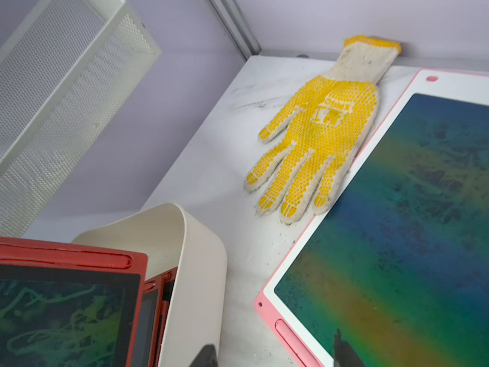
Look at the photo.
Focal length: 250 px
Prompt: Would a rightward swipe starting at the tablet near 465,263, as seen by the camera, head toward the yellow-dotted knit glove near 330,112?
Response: No.

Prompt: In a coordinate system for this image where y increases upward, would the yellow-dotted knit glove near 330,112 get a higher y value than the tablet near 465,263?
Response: Yes.

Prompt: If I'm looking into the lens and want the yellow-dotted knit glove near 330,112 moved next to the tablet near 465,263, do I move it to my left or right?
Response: Left.

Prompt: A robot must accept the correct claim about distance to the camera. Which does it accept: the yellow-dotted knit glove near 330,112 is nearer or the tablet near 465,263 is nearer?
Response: The tablet is nearer.

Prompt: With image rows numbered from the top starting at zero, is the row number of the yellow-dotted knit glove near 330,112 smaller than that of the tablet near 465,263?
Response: Yes.

